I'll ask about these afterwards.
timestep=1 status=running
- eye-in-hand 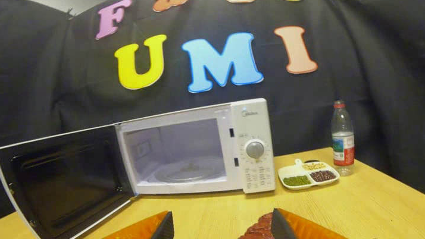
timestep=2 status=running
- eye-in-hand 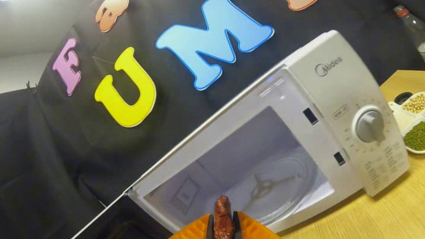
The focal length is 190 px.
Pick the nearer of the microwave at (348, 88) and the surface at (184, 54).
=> the microwave at (348, 88)
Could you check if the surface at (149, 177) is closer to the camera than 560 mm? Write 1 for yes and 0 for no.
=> 1
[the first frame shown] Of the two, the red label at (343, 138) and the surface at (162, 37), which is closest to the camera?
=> the red label at (343, 138)
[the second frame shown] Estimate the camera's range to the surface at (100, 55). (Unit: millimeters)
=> 792 mm
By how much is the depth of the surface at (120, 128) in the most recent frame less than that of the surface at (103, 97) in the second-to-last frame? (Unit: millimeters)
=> 171 mm
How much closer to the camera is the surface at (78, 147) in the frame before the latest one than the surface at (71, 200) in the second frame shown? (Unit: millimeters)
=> 335 mm
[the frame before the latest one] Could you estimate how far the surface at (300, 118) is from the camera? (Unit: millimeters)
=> 812 mm
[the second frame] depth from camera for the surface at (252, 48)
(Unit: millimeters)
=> 611 mm
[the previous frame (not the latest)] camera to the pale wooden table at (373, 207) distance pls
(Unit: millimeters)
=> 222 mm
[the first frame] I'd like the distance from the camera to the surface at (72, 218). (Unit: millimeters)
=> 309 mm
